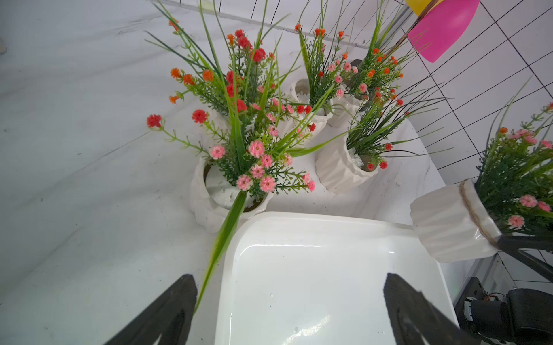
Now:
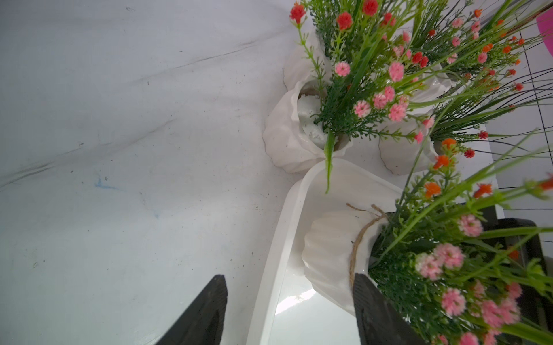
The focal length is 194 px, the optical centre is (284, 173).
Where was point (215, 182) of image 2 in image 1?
[143, 277]
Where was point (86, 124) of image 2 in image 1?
out of view
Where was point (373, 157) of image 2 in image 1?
hidden
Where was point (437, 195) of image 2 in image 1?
moved
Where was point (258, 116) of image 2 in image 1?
[182, 189]
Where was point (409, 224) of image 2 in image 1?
moved
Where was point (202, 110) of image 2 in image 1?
[114, 206]
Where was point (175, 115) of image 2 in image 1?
[81, 223]
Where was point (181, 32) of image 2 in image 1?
[77, 134]
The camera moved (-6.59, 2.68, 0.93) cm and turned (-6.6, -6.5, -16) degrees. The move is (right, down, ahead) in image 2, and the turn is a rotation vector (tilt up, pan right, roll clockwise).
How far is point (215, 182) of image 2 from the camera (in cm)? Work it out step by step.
In image 1: (143, 277)
Lens distortion: small, but non-square pixels can throw off triangulation
Depth ≈ 21.8 cm
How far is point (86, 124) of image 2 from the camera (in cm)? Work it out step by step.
In image 1: out of view, so can't triangulate
Depth ≈ 17.6 cm
